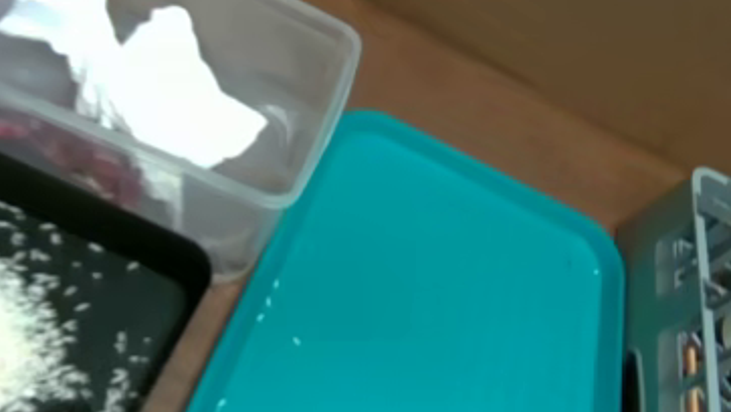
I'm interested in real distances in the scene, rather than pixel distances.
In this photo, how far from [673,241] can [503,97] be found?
24.1cm

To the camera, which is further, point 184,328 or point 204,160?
point 204,160

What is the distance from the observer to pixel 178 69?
522 millimetres

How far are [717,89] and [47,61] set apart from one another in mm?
626

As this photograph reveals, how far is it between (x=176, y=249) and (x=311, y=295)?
0.103 m

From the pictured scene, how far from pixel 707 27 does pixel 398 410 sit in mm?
472

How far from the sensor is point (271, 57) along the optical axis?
1.830 feet

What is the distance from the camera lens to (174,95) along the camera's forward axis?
0.511 m

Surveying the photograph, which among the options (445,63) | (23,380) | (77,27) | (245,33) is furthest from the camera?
(445,63)

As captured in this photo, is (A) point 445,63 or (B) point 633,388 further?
(A) point 445,63

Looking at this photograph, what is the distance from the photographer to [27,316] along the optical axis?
1.352 ft

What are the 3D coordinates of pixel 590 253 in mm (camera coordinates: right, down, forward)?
(215, 45, 611)

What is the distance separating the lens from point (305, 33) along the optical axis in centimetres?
51.7

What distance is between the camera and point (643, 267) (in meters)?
0.580

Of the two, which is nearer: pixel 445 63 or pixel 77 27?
pixel 77 27

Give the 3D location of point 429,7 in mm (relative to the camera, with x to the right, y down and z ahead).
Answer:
(69, -212, 697)

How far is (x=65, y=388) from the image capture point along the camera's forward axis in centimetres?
39.8

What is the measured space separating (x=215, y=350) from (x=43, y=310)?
0.347 ft

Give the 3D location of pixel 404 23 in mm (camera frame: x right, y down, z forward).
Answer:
(44, -199, 713)

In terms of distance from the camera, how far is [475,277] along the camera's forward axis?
1.801 feet

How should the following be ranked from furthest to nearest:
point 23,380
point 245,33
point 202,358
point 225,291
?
point 245,33 > point 225,291 > point 202,358 > point 23,380

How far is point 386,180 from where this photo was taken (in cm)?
57.3

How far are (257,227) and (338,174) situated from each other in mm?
143
